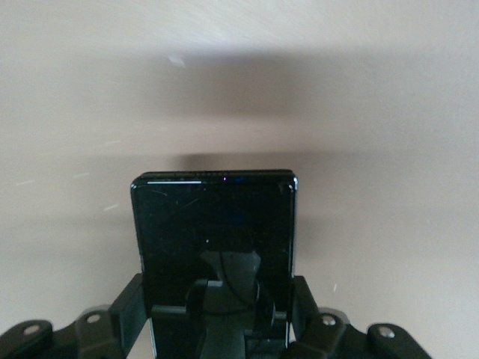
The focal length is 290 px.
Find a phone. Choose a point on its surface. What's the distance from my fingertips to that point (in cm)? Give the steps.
Where the fingertips would meet: pixel (222, 286), depth ≈ 16.4 cm
Phone: pixel (215, 231), depth ≈ 12.5 cm
Ahead = object depth − fingertip depth = 12.5 − 16.4 = -3.9 cm
Right of the fingertips ≈ -0.1 cm
Down from the fingertips ≈ -3.8 cm
Total distance = √(ahead² + right² + down²) = √((-3.9)² + (-0.1)² + (-3.8)²) = 5.4 cm
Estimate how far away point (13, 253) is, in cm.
20.0
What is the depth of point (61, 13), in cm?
13.8
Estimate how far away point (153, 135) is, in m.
0.163
